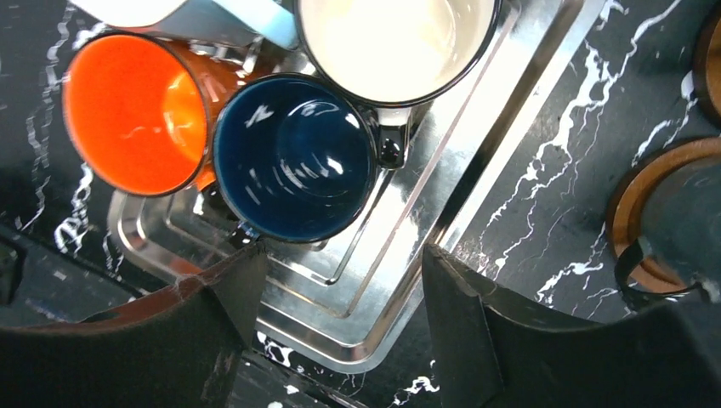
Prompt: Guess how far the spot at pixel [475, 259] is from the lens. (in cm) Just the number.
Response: 27.8

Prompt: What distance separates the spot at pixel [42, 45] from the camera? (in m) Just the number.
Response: 0.287

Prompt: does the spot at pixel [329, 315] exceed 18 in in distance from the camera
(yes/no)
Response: no

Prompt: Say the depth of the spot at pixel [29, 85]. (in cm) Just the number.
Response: 29.8

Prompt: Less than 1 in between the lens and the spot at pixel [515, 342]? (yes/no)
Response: no

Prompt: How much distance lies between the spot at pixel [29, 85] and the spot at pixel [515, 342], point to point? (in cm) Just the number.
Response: 39.9

